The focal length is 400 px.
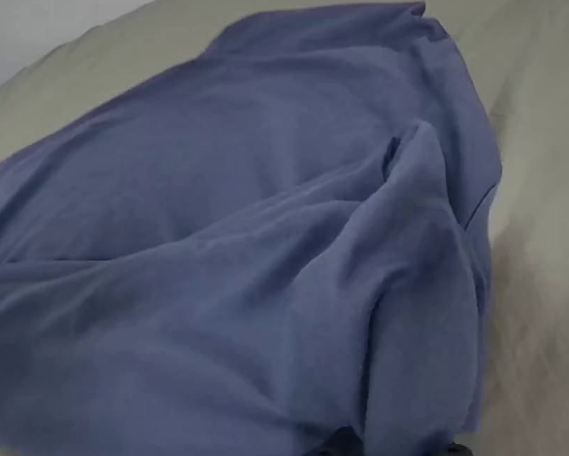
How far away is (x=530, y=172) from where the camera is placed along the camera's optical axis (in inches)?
7.41

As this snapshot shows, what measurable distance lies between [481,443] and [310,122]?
0.21 metres

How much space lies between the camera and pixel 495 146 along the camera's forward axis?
0.19 meters

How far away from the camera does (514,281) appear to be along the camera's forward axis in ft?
0.52

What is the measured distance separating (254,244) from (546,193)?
0.15 m

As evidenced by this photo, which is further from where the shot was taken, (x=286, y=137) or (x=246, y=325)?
(x=286, y=137)

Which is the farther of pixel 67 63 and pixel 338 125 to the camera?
pixel 67 63

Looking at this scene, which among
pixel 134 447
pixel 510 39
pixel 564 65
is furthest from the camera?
pixel 510 39

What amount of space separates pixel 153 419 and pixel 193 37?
0.48 m

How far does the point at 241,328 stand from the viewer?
0.603 feet

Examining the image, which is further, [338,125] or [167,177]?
[167,177]

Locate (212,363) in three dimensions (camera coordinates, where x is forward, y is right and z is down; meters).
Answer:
(0.180, -0.036, 0.061)

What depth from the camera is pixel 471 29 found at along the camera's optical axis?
0.966ft

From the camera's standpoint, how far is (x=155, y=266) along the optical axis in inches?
8.64

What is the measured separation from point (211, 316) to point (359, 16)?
0.26 meters

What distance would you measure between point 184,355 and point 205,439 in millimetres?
41

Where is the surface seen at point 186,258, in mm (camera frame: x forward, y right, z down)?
(213, -53, 15)

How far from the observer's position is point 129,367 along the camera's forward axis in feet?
0.65

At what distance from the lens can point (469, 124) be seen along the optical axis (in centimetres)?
20.0

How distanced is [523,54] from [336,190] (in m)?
0.20

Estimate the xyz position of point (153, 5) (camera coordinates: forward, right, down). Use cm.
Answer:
(80.8, -32.1, -49.3)

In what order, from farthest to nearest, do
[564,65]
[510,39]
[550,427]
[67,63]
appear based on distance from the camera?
1. [67,63]
2. [510,39]
3. [564,65]
4. [550,427]

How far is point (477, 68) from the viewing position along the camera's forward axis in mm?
258
